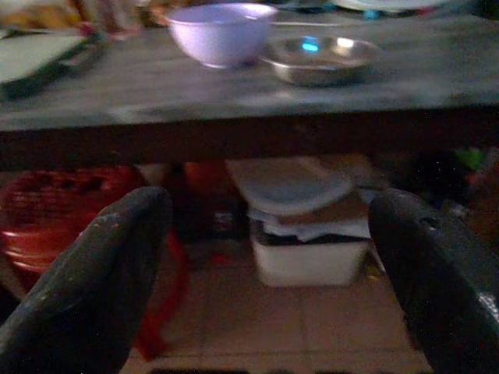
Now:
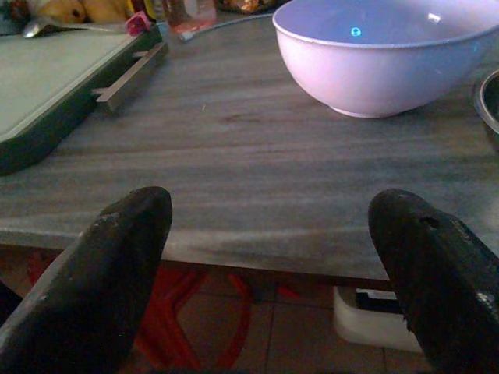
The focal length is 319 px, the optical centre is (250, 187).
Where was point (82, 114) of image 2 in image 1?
[54, 75]
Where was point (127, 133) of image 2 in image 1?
[85, 81]
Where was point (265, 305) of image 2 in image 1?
[201, 270]
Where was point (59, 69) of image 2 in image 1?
[33, 53]
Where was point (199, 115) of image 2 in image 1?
[128, 72]
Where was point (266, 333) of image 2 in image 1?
[203, 291]
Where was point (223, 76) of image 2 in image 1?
[143, 56]
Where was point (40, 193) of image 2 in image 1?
[39, 104]
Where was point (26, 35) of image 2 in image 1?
out of view
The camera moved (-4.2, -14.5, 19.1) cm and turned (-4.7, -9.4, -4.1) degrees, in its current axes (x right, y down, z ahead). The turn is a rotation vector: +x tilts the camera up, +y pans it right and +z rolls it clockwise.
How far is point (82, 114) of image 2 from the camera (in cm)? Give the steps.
In image 1: (54, 75)
Lens distortion: small
With the camera's turn undone = (54, 75) rotated by (4.7, 9.4, 4.1) degrees = (124, 44)
Shift in y = 44 - 114 = -70 px
Pixels from centre = 44 - 187 = -143 px
Depth = (focal length * move down - pixels from centre * move ahead) / shift = (319 * (-14.5) - (-143) * 19.1) / (-70) = (-4625.5 - (-2731.3)) / (-70) = -1894.2 / (-70) = 27.1 cm
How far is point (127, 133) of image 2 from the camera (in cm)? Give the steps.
In image 1: (85, 81)
Lens distortion: small
With the camera's turn undone = (85, 81) rotated by (4.7, 9.4, 4.1) degrees = (151, 50)
Shift in y = 50 - 133 = -83 px
Pixels from centre = 50 - 187 = -137 px
Depth = (focal length * move down - pixels from centre * move ahead) / shift = (319 * (-14.5) - (-137) * 19.1) / (-83) = (-4625.5 - (-2616.7)) / (-83) = -2008.8 / (-83) = 24.2 cm
